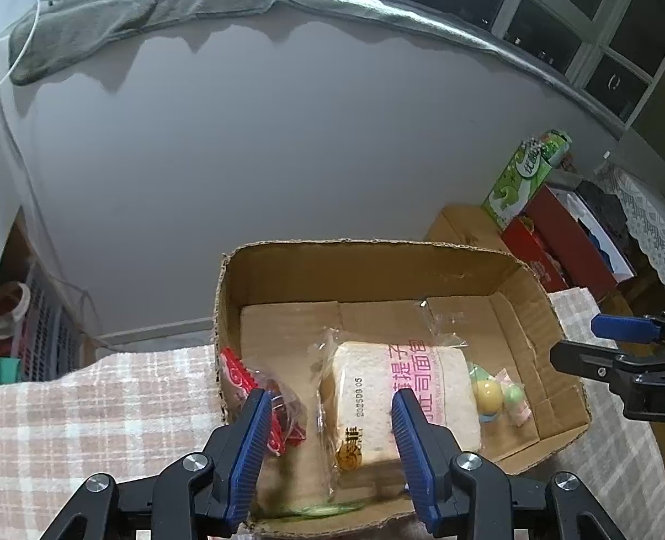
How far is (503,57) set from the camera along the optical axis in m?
0.517

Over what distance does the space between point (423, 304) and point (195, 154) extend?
45.3cm

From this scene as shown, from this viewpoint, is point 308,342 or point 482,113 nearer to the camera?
point 308,342

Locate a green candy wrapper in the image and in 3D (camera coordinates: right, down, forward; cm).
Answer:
[325,509], at (-0.4, 14.1, 16.5)

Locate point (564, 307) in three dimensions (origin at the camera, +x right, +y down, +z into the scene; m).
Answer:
(0.290, 0.038, 0.351)

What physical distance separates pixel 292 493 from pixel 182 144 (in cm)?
52.8

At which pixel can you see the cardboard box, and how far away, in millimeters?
(366, 274), 255 millimeters

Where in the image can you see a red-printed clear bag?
(288, 410)

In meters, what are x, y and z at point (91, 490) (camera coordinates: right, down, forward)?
(-0.059, 0.051, 0.053)

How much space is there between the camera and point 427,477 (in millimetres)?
71

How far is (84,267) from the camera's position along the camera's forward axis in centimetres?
59.9

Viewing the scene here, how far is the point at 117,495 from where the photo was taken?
58mm

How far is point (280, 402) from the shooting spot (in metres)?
0.162

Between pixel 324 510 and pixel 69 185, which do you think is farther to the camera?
pixel 69 185

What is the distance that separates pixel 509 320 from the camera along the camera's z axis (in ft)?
0.948

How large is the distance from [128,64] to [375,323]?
0.484 meters

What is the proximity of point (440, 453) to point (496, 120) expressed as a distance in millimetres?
777

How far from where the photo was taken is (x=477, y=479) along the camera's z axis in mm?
65

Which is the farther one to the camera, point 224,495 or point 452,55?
point 452,55

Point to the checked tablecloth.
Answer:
(35,440)

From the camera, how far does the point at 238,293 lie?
231 millimetres
